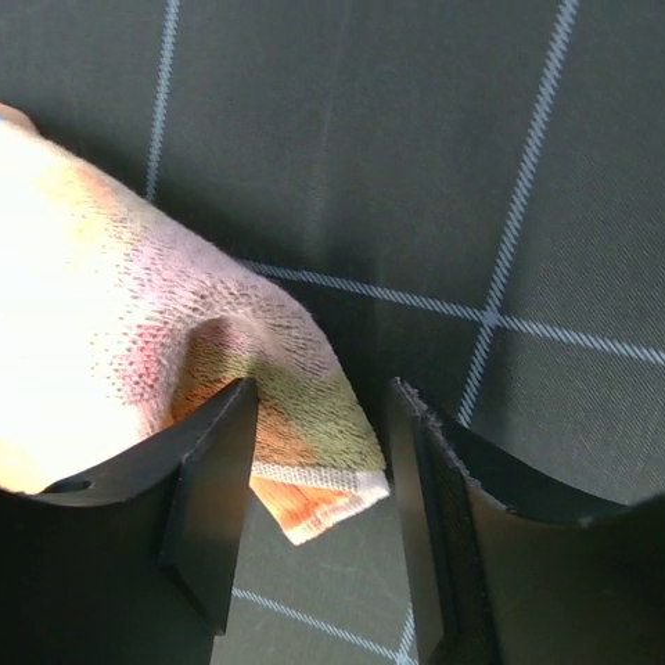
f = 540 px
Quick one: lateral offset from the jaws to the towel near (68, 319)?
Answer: 6.4 cm to the left
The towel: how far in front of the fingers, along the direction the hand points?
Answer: 0.9 cm
